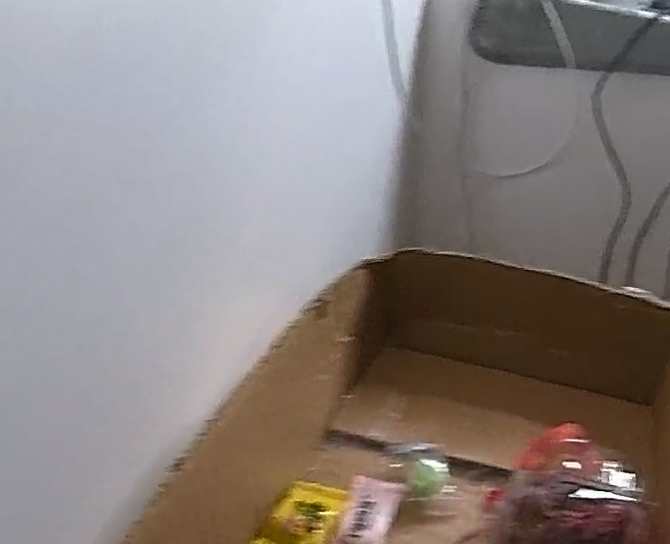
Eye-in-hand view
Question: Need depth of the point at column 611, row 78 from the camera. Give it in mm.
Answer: 548 millimetres

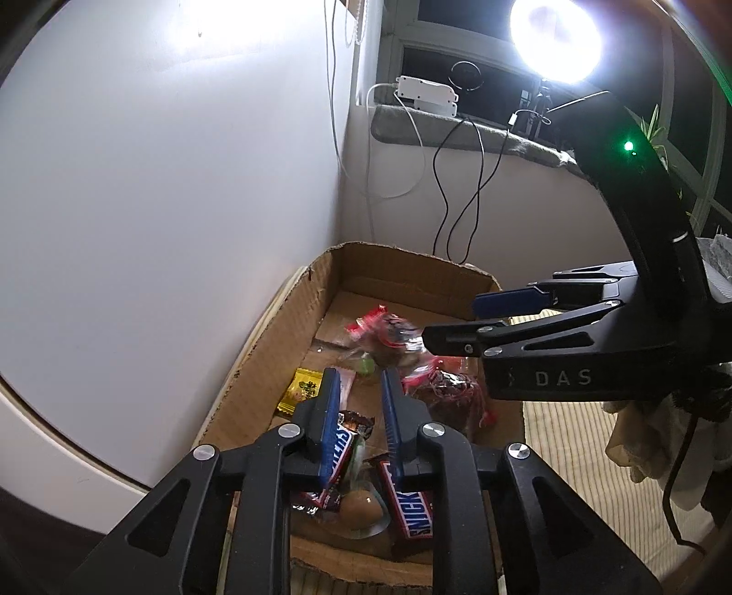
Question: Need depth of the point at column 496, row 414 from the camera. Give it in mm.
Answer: 173 millimetres

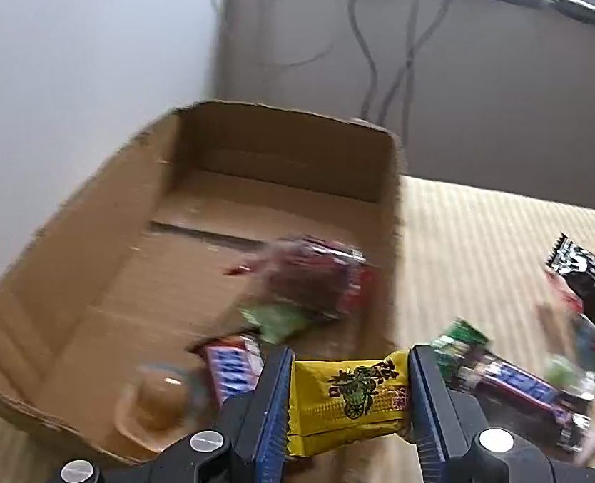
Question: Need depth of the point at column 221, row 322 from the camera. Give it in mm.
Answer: 236 millimetres

